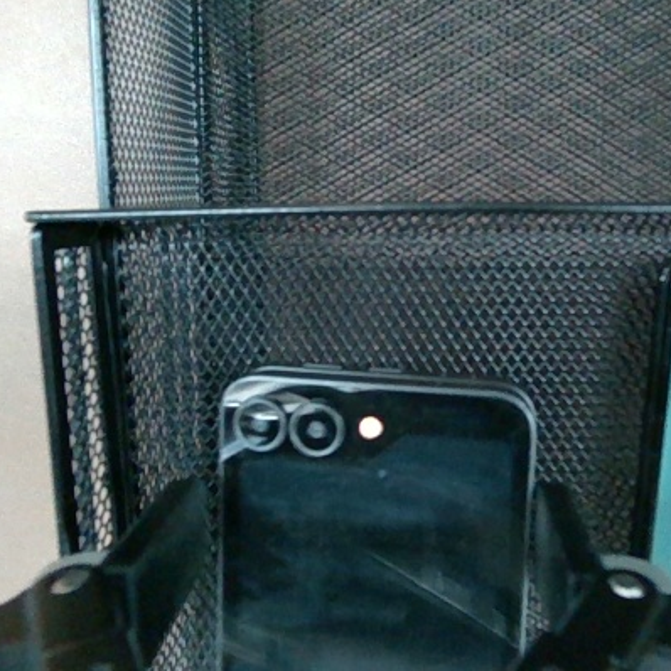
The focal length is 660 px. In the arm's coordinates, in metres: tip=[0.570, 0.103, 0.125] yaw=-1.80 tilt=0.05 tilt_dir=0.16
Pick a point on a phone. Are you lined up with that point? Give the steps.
Phone: pixel (375, 518)
Where the gripper would land: (372, 506)
Offset right in the picture ≈ 0.002 m
Offset up in the picture ≈ 0.001 m
Picture right, in the arm's axes = (cos(yaw), sin(yaw)) = (cos(-1.80), sin(-1.80)) = (-0.227, -0.974)
Picture up, in the arm's axes = (-sin(yaw), cos(yaw)) = (0.974, -0.227)
Move = offset right × picture right + offset up × picture up = 0.002 × (-0.227, -0.974) + 0.001 × (0.974, -0.227) = (0.001, -0.002) m
Target = tip + move = (0.570, 0.103) + (0.001, -0.002) = (0.571, 0.101) m
Length of the move = √(0.001² + (-0.002)²) = 0.002 m
Lined up (within 0.02 m)? 0.002 < 0.02, so yes
